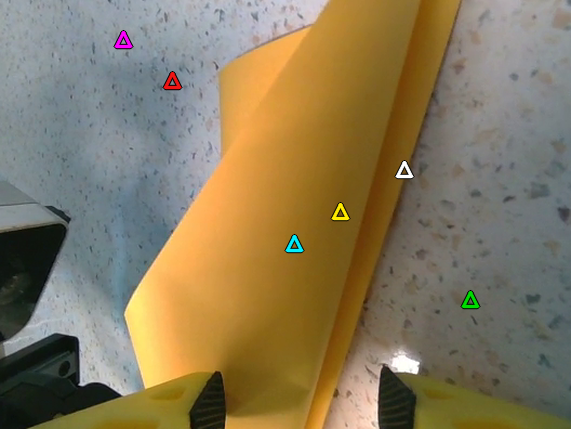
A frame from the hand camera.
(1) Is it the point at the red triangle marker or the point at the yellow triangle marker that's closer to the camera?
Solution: point at the yellow triangle marker
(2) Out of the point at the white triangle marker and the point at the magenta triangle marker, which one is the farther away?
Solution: point at the magenta triangle marker
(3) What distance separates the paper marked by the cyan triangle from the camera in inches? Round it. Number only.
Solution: 4
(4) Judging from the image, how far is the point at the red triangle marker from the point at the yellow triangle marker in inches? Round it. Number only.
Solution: 4
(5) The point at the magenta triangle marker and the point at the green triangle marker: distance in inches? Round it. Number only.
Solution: 7
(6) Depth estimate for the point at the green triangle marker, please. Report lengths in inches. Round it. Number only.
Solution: 3
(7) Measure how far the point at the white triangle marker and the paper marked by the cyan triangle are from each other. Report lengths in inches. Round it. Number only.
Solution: 1
